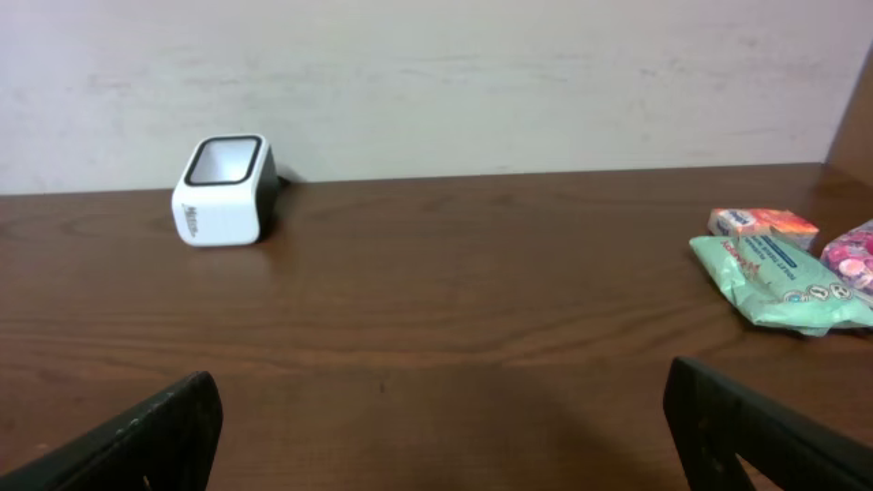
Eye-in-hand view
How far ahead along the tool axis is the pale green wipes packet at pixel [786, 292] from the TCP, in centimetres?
That'd be 21 centimetres.

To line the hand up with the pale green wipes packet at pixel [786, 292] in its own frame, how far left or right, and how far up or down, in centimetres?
You'd move 26 centimetres right and 9 centimetres down.

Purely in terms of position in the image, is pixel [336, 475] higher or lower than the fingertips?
In the image, pixel [336, 475] appears lower than the fingertips.

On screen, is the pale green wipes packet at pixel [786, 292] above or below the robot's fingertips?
The pale green wipes packet at pixel [786, 292] appears above the robot's fingertips in the image.

